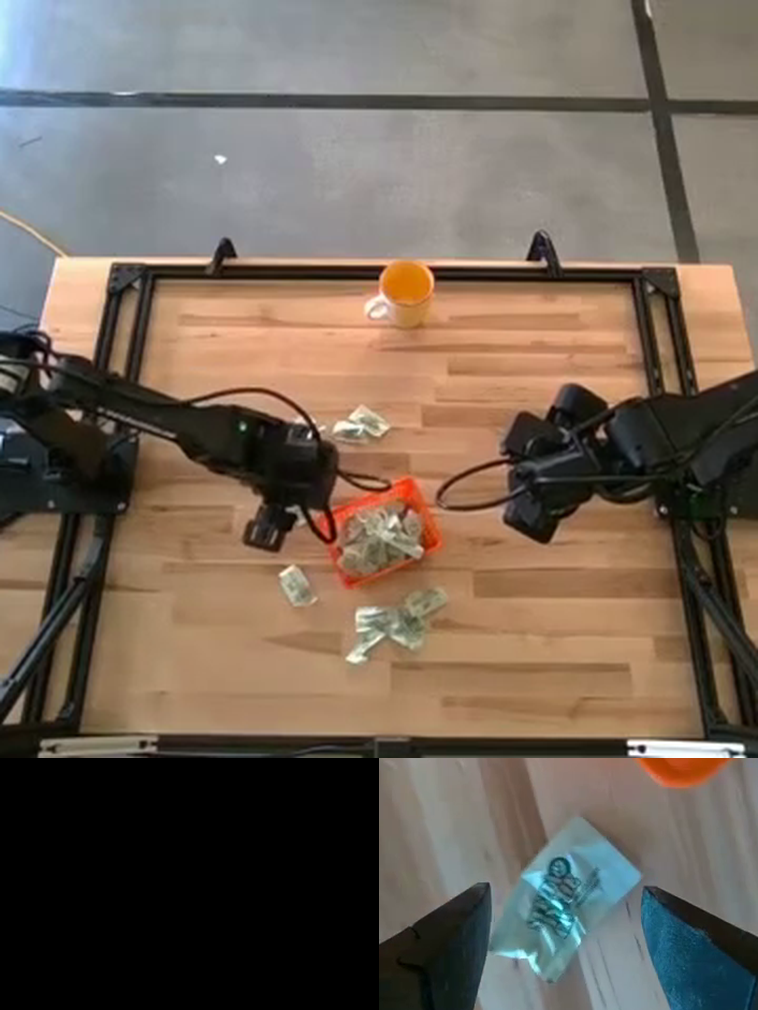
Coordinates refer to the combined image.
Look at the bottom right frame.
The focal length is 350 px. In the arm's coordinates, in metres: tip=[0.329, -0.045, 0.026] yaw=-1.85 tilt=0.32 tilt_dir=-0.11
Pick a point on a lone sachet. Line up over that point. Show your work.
Lone sachet: at (559, 910)
Where the gripper would land: (570, 890)
Gap right in the picture: about -0.004 m
Gap up in the picture: about -0.007 m
Picture right, in the arm's axes = (cos(yaw), sin(yaw)) = (cos(-1.85), sin(-1.85)) = (-0.276, -0.961)
Picture up, in the arm's axes = (-sin(yaw), cos(yaw)) = (0.961, -0.276)
Move = gap right * picture right + gap up * picture up = -0.004 * (-0.276, -0.961) + (-0.007) * (0.961, -0.276) = (-0.006, 0.006) m
Goal = tip + move = (0.329, -0.045) + (-0.006, 0.006) = (0.323, -0.039) m
Length of the move = sqrt((-0.006)^2 + 0.006^2) = 0.008 m
Lined up before the move (within 0.02 m)? 0.008 < 0.02, so yes
